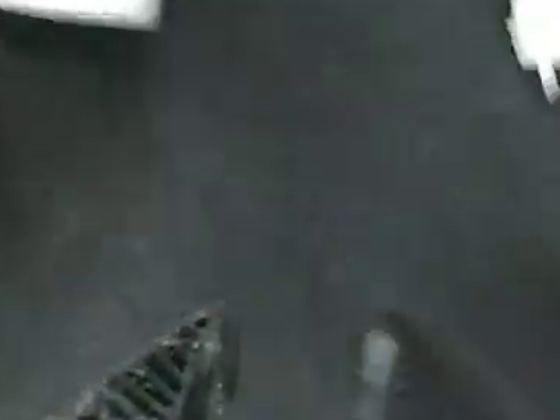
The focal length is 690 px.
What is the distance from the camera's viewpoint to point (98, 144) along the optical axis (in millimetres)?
224

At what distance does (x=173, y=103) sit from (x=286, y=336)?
8.6cm

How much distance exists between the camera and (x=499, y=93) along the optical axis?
226mm

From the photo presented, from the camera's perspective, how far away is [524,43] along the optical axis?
0.740ft

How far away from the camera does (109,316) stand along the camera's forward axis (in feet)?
0.759

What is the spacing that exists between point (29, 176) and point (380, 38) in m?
0.120

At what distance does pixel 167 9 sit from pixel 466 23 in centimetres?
9.5

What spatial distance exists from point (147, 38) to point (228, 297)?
0.087 m

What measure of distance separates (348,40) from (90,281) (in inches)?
4.53

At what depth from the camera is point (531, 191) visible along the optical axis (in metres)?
0.231

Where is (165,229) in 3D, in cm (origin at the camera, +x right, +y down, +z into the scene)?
(-3.8, 0.7, 22.8)

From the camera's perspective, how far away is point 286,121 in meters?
0.225

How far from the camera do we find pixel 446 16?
0.222 meters

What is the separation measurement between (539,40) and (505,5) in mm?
16

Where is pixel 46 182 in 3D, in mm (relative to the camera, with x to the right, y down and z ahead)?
(-74, -9, 225)

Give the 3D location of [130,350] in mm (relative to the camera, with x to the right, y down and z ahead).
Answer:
(-50, 47, 233)

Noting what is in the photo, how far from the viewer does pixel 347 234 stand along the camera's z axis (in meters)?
0.230

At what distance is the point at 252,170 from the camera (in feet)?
0.743
